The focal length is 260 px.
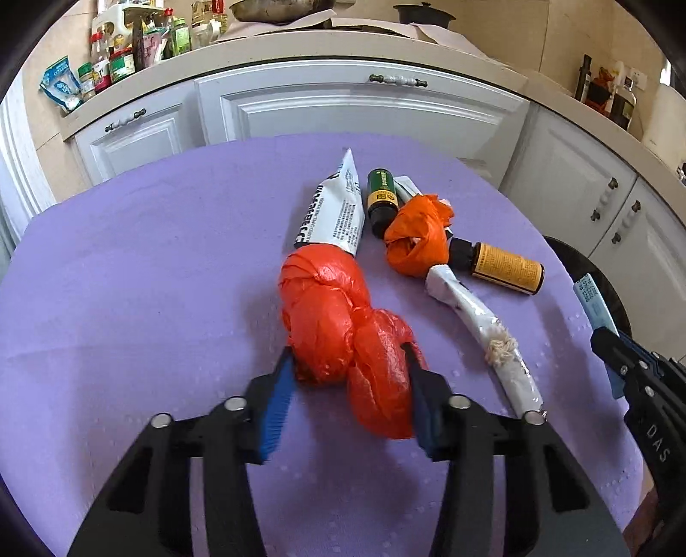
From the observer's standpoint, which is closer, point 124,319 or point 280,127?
point 124,319

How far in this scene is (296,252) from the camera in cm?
12.1

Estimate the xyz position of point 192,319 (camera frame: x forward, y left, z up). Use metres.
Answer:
(0.135, 0.091, -0.019)

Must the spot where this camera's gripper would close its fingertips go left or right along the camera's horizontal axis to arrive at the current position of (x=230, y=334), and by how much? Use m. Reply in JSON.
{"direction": "left", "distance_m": 0.063}

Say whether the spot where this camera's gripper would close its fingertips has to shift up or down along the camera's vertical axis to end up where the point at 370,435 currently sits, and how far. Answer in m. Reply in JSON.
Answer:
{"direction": "down", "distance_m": 0.031}

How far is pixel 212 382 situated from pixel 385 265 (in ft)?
0.407

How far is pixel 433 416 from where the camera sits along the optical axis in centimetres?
7.1

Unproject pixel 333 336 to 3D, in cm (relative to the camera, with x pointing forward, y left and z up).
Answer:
(9.9, 0.5, -1.8)

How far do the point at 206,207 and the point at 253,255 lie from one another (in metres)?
0.088

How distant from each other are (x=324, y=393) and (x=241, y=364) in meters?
0.044

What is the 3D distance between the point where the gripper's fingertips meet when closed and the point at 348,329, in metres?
0.035

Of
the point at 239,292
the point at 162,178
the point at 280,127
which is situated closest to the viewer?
the point at 239,292

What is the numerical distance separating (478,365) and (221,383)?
0.441ft

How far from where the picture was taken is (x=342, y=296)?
108mm

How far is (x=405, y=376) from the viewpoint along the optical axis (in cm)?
9.1

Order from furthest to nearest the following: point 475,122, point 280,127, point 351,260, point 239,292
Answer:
point 475,122 → point 280,127 → point 239,292 → point 351,260

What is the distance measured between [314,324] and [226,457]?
60 mm

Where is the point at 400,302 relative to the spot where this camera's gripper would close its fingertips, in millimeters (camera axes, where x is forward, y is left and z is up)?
(20, -31, 26)

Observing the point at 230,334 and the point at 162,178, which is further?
the point at 162,178

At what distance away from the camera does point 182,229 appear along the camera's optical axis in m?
0.185

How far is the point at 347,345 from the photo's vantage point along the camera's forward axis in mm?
100

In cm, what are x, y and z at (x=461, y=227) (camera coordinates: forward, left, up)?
(19.7, -9.4, 5.0)

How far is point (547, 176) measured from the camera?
0.495 m

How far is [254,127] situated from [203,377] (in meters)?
0.494

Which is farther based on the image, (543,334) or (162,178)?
(162,178)

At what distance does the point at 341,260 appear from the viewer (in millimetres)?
117

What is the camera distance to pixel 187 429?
0.065 m
